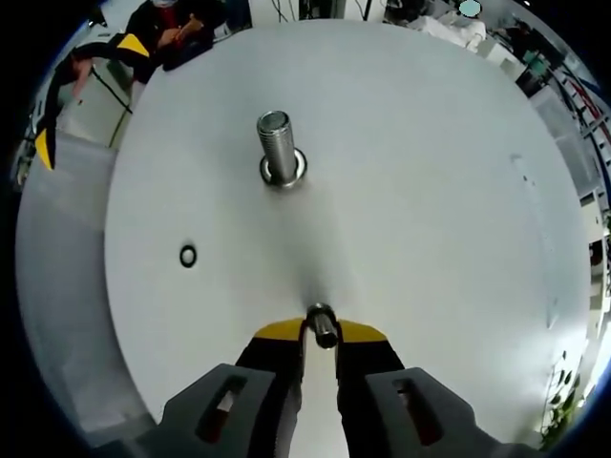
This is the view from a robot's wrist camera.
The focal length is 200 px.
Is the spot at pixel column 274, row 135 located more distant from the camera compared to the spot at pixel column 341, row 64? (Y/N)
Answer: N.
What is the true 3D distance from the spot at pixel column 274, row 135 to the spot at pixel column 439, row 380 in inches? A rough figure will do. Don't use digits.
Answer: Nine inches.
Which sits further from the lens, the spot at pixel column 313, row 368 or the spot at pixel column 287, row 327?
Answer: The spot at pixel column 313, row 368.
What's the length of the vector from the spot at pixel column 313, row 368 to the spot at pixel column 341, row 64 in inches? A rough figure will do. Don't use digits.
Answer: Thirteen inches.
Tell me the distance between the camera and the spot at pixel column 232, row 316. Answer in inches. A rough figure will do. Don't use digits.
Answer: Five inches.
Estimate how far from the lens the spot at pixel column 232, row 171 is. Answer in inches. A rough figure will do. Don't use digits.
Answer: Six inches.
